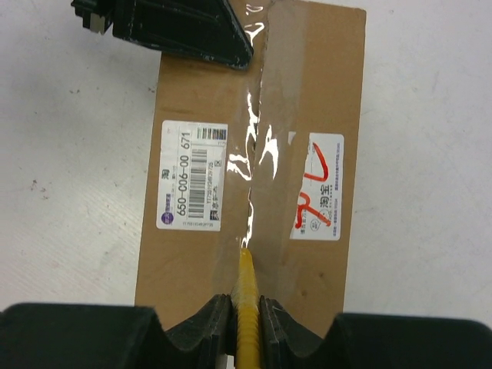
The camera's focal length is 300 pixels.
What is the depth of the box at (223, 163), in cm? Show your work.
Actual size ~ 13.3 cm
Opposite edges: (150, 156), (354, 176)
Size in pixels = sqrt((354 - 150)**2 + (176 - 156)**2) = 205 px
Depth = focal length * actual size / size in pixels = 300 * 13.3 / 205 = 19.5 cm
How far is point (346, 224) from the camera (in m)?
0.20
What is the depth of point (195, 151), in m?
0.19
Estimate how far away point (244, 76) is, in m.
0.19
